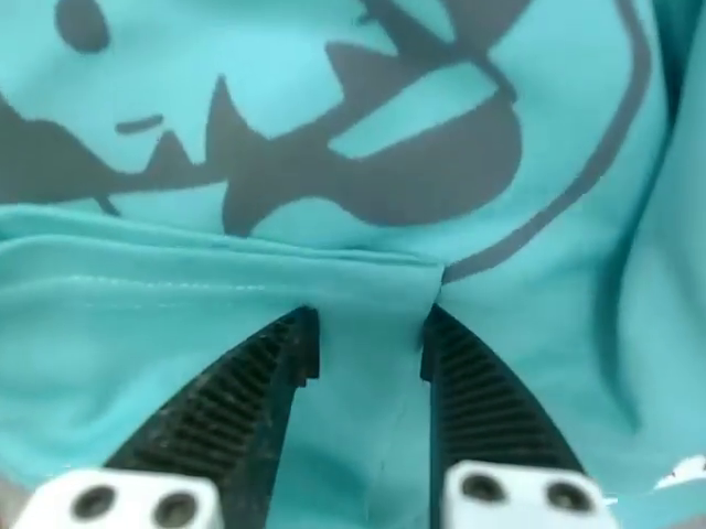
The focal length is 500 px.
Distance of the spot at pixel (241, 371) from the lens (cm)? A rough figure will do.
10 centimeters.
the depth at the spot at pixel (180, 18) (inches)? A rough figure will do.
4 inches.
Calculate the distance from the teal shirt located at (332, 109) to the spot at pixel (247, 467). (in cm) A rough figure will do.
7 centimeters.
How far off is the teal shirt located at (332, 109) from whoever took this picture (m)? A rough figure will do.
0.10 meters.
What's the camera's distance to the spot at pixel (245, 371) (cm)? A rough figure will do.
10 centimeters.
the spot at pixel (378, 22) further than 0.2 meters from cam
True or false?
False.
